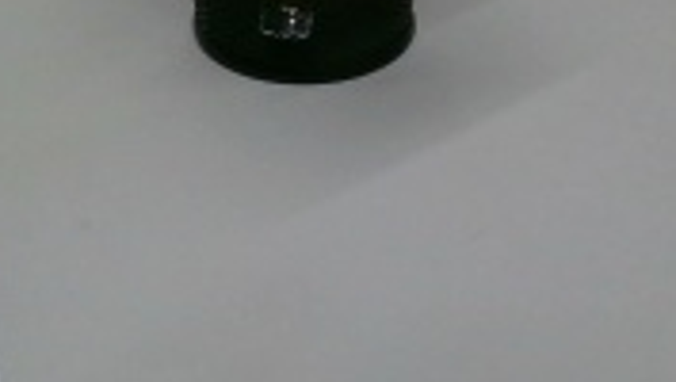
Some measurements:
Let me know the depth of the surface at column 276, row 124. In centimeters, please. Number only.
27.3

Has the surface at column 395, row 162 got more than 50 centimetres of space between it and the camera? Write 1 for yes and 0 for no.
0

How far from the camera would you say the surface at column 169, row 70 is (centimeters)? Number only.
29.7

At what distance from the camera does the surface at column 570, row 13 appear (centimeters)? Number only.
33.4

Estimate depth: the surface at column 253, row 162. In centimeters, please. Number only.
25.8

